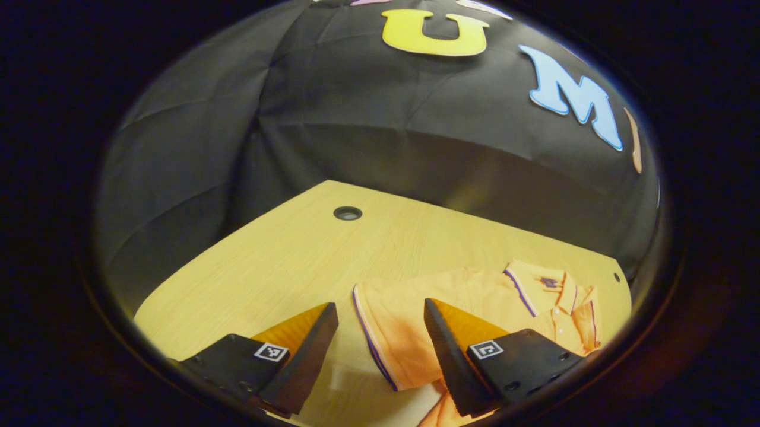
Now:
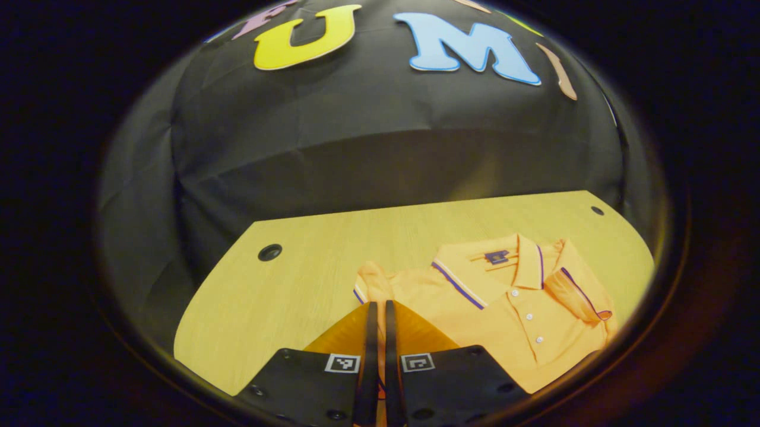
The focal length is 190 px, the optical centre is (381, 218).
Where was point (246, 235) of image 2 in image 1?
[319, 189]
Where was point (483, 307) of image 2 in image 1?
[535, 315]
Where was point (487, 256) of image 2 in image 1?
[542, 279]
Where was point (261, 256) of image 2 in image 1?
[336, 214]
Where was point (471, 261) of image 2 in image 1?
[533, 279]
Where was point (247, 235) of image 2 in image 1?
[321, 189]
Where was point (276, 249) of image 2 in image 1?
[353, 213]
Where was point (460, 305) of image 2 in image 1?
[521, 309]
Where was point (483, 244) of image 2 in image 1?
[542, 269]
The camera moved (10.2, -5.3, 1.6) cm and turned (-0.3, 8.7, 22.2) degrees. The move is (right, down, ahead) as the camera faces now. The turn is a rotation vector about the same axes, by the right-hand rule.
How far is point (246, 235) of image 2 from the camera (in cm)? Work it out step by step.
Same point in image 1: (319, 189)
Lens distortion: too large to triangulate
Depth: about 39.8 cm
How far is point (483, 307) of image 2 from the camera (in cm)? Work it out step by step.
Same point in image 1: (535, 315)
Lens distortion: too large to triangulate
Depth: about 17.2 cm
